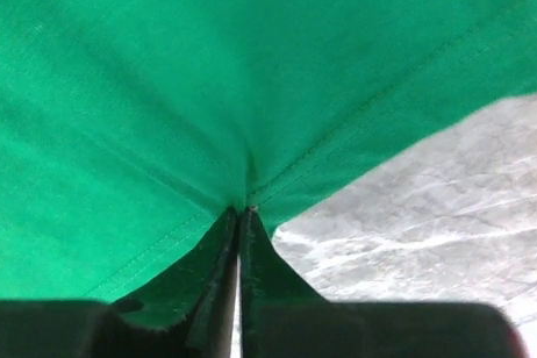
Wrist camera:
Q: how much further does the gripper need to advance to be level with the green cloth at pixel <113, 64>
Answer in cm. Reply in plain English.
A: Counting only the direction the gripper points, the green cloth at pixel <113, 64> is ahead of the jaw tips by 0.6 cm.
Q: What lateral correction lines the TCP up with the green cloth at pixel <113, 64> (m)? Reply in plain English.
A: The side-to-side move that centers the gripper on the green cloth at pixel <113, 64> is 0.028 m left.
